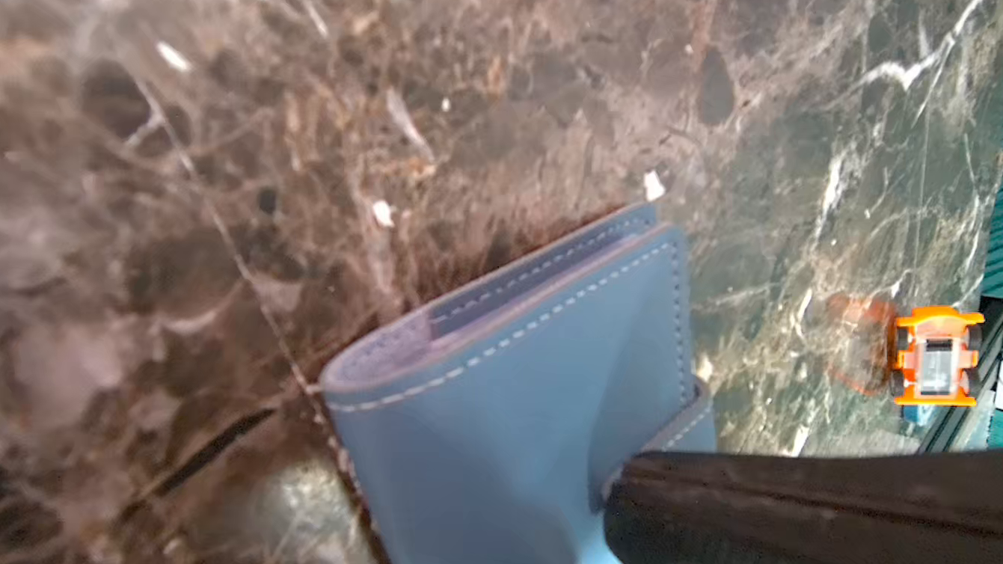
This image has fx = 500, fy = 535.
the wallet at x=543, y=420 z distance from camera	3 inches
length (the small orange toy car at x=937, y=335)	2 inches
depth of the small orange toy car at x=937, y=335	9 inches
